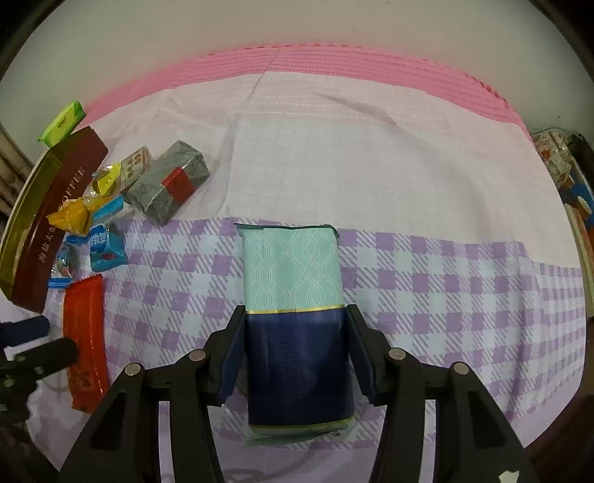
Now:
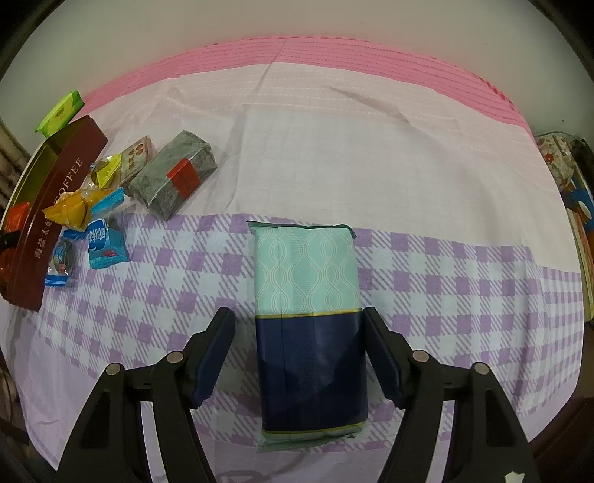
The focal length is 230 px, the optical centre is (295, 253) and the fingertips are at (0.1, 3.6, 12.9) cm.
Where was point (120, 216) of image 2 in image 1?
[120, 222]
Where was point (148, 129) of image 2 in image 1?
[146, 139]
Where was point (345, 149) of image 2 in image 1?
[332, 153]
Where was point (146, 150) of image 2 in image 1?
[143, 159]
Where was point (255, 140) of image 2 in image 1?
[246, 147]
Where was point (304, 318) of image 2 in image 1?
[287, 315]
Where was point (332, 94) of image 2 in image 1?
[321, 101]
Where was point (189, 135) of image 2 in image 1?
[183, 144]
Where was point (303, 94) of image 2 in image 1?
[293, 101]
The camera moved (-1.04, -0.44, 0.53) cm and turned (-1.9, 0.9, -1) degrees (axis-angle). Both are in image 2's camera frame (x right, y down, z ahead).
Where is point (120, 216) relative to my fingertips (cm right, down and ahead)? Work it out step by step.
Match in image 1: (120, 222)
Lens distortion: too large to triangulate
Estimated depth ≈ 14.1 cm
Right of the camera ≈ -13.8 cm
Down from the camera ≈ -2.9 cm
From the fingertips = (right, down, depth) - fingertips = (-13.8, -2.9, 14.1) - (0.1, 3.6, 12.9) = (-13.9, -6.5, 1.2) cm
Would the fingertips close on that exact spot? no
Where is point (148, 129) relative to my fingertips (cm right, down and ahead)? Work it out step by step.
Match in image 1: (146, 139)
Lens distortion: too large to triangulate
Estimated depth ≈ 19.0 cm
Right of the camera ≈ -16.4 cm
Down from the camera ≈ -13.8 cm
From the fingertips = (right, down, depth) - fingertips = (-16.4, -13.8, 19.0) - (0.1, 3.6, 12.9) = (-16.5, -17.4, 6.1) cm
Would the fingertips close on that exact spot? no
